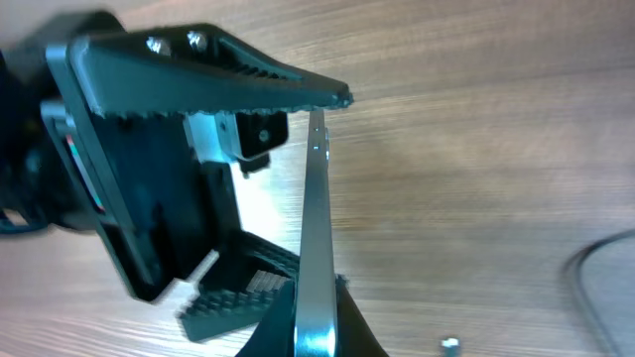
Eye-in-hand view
the surface at (29, 57)/the surface at (405, 72) closer to camera = surface at (29, 57)
closer to viewer the surface at (18, 85) vs the surface at (473, 116) = surface at (18, 85)
est. distance the surface at (272, 220) to the surface at (405, 72) (meters) = 0.243
